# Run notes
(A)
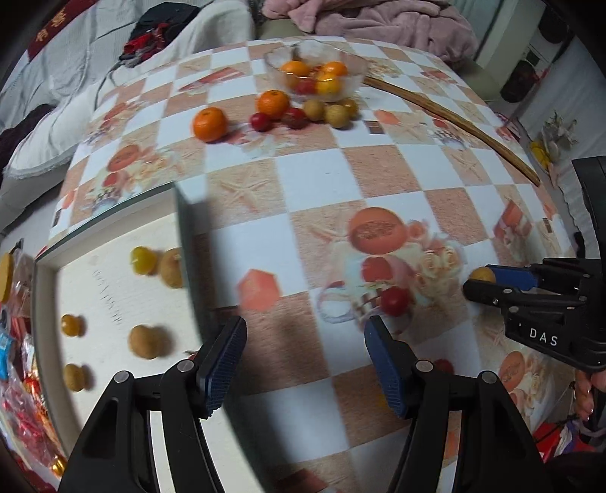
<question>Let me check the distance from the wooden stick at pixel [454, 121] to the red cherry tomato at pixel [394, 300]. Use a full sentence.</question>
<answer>Between the wooden stick at pixel [454, 121] and the red cherry tomato at pixel [394, 300], the distance is 29.3 centimetres.</answer>
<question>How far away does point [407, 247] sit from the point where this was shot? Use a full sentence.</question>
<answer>Looking through the camera, point [407, 247] is about 17.9 centimetres away.</answer>
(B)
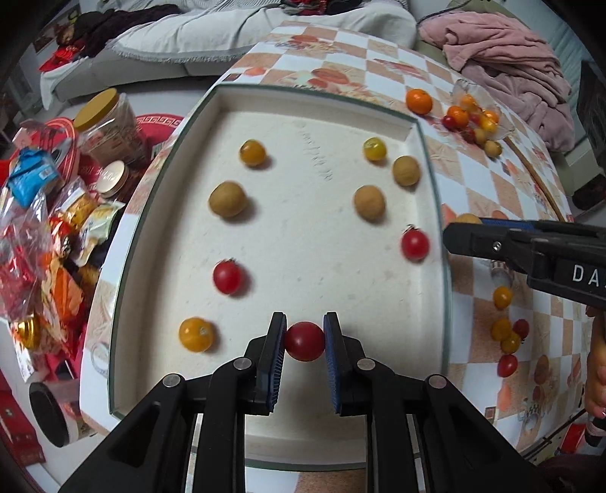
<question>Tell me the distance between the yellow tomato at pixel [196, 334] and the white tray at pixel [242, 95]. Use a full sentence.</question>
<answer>The distance of the yellow tomato at pixel [196, 334] from the white tray at pixel [242, 95] is about 21.7 centimetres.</answer>
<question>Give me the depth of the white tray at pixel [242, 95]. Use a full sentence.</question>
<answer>From where the picture was taken, the white tray at pixel [242, 95] is about 18.4 centimetres away.</answer>
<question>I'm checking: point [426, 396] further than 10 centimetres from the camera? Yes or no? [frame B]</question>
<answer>no</answer>
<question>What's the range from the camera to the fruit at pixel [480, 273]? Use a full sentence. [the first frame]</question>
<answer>Relative to the camera, the fruit at pixel [480, 273] sits at a depth of 15.6 centimetres.</answer>
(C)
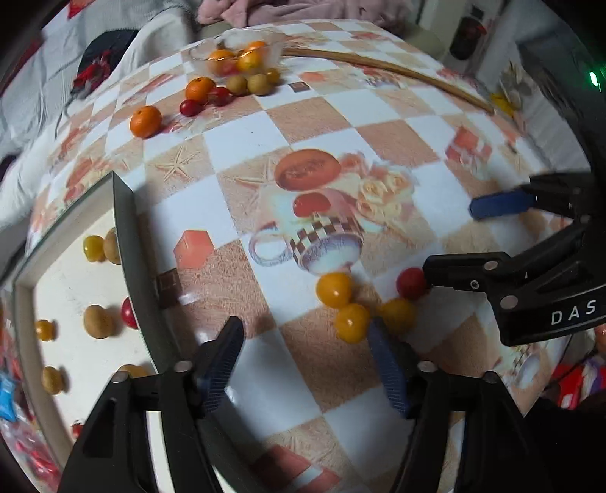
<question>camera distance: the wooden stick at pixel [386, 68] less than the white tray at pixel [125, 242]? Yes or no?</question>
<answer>no</answer>
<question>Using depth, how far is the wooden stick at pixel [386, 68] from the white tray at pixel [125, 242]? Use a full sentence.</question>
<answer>In the real scene, the wooden stick at pixel [386, 68] and the white tray at pixel [125, 242] are separated by 37.3 centimetres, point to point.</answer>
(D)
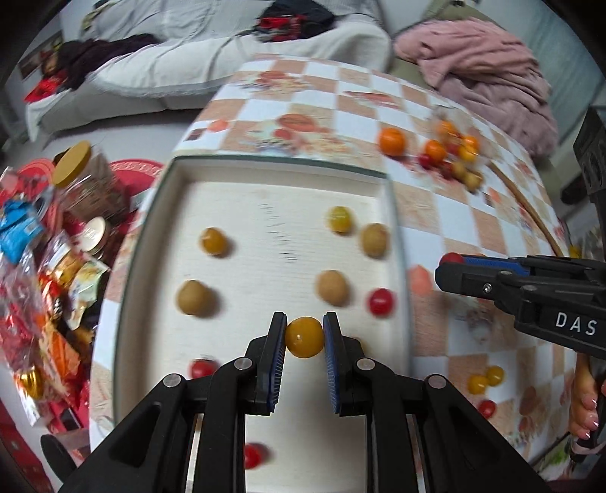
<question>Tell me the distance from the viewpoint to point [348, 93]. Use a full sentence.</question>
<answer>Looking through the camera, point [348, 93] is about 32.4 centimetres away.</answer>
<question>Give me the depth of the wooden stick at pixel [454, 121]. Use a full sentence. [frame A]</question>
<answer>In camera coordinates, the wooden stick at pixel [454, 121] has a depth of 24.4 centimetres.</answer>
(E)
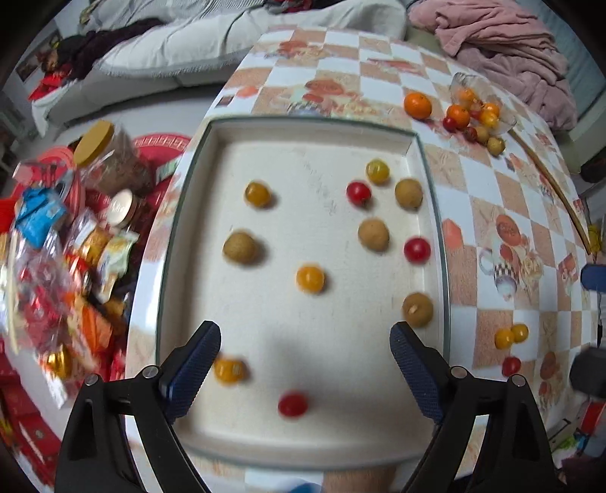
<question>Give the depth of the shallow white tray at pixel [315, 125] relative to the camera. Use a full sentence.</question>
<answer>The picture puts the shallow white tray at pixel [315, 125] at a depth of 19.7 centimetres.</answer>
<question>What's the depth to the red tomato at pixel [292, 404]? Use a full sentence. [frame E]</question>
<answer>The camera is separated from the red tomato at pixel [292, 404] by 14.0 centimetres.</answer>
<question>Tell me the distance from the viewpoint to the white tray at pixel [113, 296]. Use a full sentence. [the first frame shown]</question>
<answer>From where the picture was taken, the white tray at pixel [113, 296] is about 14.7 centimetres away.</answer>
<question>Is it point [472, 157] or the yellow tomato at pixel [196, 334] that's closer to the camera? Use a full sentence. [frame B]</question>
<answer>The nearer to the camera, of point [472, 157] and the yellow tomato at pixel [196, 334], is the yellow tomato at pixel [196, 334].</answer>
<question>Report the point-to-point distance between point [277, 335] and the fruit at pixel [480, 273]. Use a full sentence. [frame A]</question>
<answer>The distance separating point [277, 335] and the fruit at pixel [480, 273] is roughly 17.1 centimetres.</answer>
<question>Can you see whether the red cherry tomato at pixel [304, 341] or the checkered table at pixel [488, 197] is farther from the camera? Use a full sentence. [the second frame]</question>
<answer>Looking at the red cherry tomato at pixel [304, 341] and the checkered table at pixel [488, 197], the one further back is the checkered table.</answer>
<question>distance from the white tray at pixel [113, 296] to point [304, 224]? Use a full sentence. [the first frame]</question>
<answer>Measured in 3D, the distance from the white tray at pixel [113, 296] to point [304, 224] is 17.6 centimetres.</answer>
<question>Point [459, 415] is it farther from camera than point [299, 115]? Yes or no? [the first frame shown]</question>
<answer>no</answer>
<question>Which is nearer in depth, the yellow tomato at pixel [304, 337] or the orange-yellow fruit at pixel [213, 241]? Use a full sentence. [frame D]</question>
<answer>Depth-wise, of the yellow tomato at pixel [304, 337] and the orange-yellow fruit at pixel [213, 241], the nearer is the yellow tomato.</answer>
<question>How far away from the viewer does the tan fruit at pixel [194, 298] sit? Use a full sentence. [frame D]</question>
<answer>Seen from the camera, the tan fruit at pixel [194, 298] lies at a depth of 14.6 centimetres.</answer>
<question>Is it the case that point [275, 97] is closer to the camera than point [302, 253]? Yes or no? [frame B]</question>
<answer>no</answer>
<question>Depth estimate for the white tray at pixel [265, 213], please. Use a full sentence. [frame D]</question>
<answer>The picture puts the white tray at pixel [265, 213] at a depth of 20.5 centimetres.</answer>
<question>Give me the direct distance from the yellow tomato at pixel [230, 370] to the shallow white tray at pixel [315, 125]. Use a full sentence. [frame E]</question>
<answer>The distance of the yellow tomato at pixel [230, 370] from the shallow white tray at pixel [315, 125] is about 21.9 centimetres.</answer>
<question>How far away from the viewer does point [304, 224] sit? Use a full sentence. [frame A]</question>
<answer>From where the picture was taken, point [304, 224] is about 18.1 centimetres away.</answer>
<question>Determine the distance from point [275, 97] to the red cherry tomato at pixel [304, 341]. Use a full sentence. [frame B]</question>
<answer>The direct distance between point [275, 97] and the red cherry tomato at pixel [304, 341] works out to 21.5 centimetres.</answer>
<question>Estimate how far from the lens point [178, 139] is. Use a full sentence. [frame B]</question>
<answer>Point [178, 139] appears at a camera distance of 14.7 centimetres.</answer>
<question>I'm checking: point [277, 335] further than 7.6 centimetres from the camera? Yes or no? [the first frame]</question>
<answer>yes</answer>
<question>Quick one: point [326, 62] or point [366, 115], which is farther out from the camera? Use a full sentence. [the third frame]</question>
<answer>Of point [366, 115] and point [326, 62], the more distant from the viewpoint is point [326, 62].</answer>
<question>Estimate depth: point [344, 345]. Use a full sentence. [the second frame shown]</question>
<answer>Along the camera's viewing axis, point [344, 345] is 9.2 centimetres out.</answer>
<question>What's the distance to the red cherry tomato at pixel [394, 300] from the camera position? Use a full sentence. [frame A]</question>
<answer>The camera's distance to the red cherry tomato at pixel [394, 300] comes out to 14.7 centimetres.</answer>
